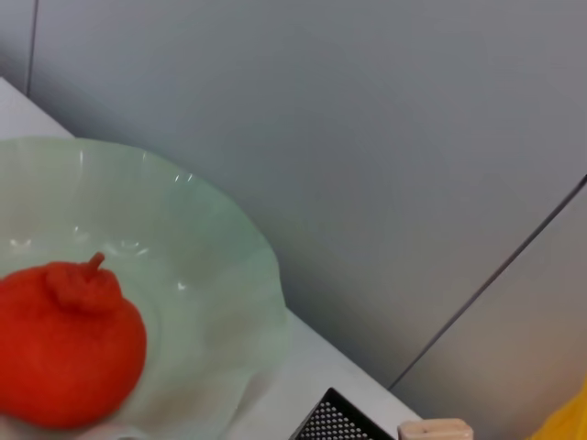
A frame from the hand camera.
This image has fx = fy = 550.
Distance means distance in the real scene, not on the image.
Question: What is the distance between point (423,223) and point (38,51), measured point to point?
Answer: Around 34.1 cm, point to point.

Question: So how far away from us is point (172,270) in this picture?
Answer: About 37.1 cm from the camera.

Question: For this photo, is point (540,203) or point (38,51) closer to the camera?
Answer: The nearer one is point (540,203).

